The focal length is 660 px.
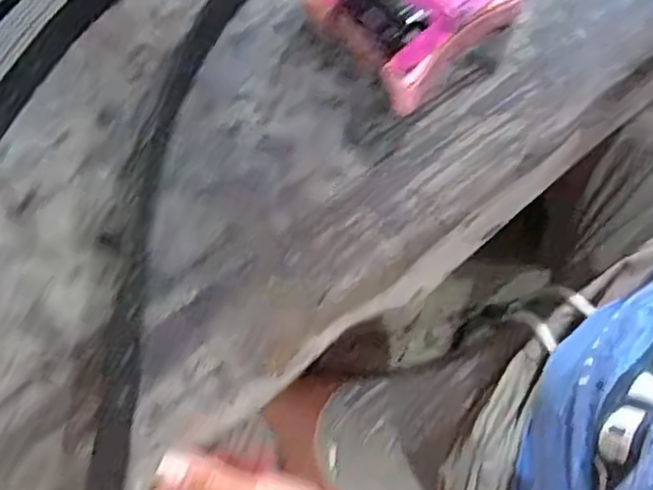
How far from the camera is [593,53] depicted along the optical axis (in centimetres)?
46.0

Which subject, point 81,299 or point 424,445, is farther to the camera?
point 424,445

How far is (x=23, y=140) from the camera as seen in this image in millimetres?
482

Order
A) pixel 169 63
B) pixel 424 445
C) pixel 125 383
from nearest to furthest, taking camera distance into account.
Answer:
pixel 125 383 → pixel 169 63 → pixel 424 445

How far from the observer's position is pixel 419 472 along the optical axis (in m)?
0.56

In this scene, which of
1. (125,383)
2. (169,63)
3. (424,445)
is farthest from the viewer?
(424,445)

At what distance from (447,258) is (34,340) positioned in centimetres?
26.6

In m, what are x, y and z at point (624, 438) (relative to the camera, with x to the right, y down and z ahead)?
(0.139, 0.090, 0.297)

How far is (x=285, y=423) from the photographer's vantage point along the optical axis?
2.500ft

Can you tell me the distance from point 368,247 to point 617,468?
201mm

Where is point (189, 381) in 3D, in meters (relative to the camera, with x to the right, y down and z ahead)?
(-0.081, 0.083, 0.427)

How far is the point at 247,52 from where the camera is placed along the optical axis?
0.48 meters

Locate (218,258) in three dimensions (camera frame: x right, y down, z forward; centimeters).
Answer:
(-6.7, 0.8, 44.1)

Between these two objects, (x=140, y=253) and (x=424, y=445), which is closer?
(x=140, y=253)

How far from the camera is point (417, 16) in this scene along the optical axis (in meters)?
0.44

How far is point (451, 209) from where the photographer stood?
0.43 metres

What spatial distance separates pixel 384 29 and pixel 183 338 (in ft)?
0.79

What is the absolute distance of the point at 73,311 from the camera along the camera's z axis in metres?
0.44

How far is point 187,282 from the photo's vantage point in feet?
1.44

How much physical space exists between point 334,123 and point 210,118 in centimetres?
8.4

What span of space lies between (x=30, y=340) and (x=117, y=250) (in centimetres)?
7.2

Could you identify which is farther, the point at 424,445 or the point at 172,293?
the point at 424,445

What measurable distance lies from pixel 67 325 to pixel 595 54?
15.79 inches
